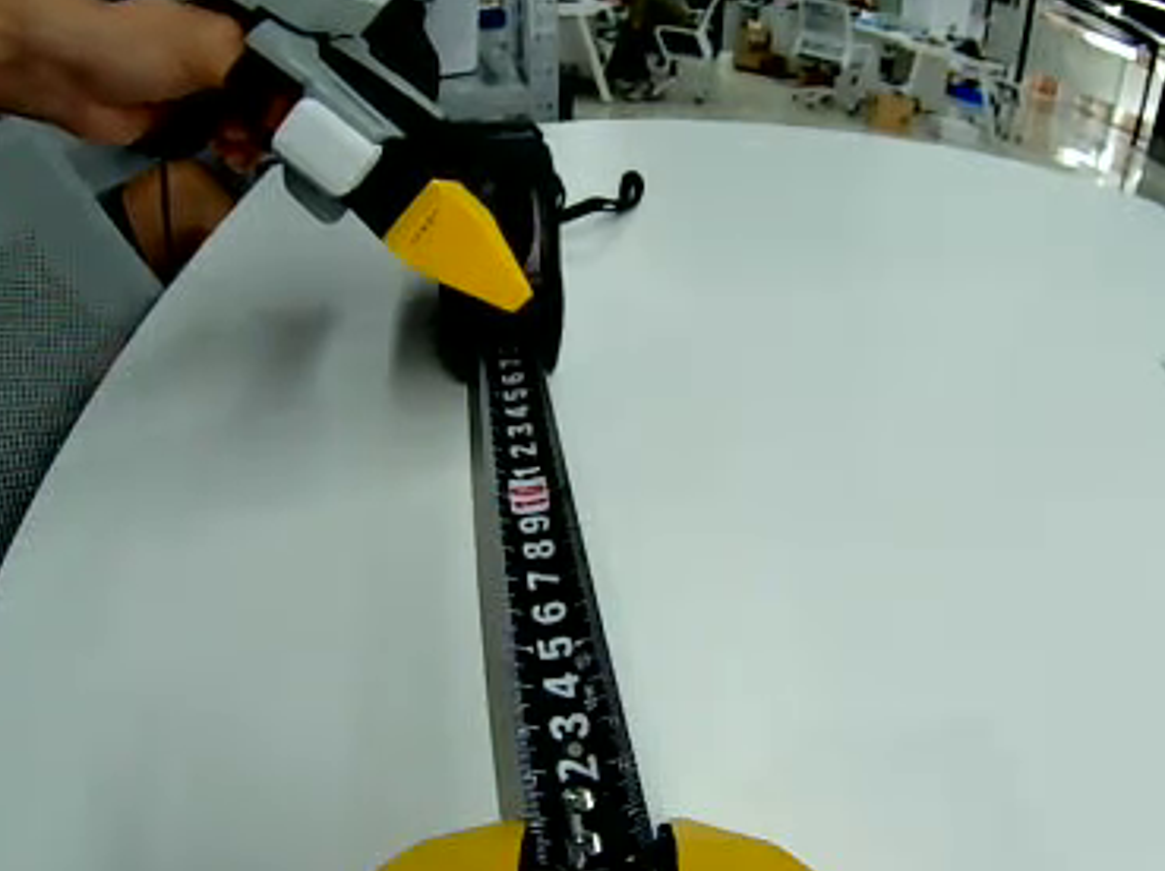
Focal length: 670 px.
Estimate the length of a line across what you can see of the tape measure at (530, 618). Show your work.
Real span: about 2.5 cm
Opposite edges: (487, 629), (594, 603)
Span in pixels = sqrt((594 - 487)^2 + (629 - 603)^2) = 110 px
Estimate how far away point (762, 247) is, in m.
0.34
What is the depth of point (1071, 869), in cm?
11.2
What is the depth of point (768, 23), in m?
3.72
